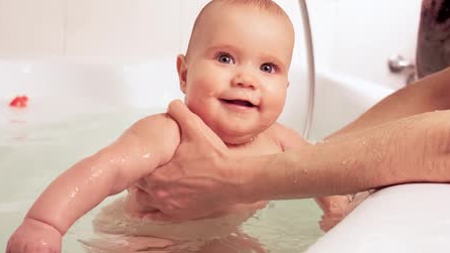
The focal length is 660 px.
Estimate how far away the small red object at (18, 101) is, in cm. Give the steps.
Edges: (9, 102), (27, 102)
True size ~ 5.7 cm
Size in pixels = 27 - 9 = 18 px
Depth = focal length * true size / size in pixels = 660 * 5.7 / 18 = 209.0 cm
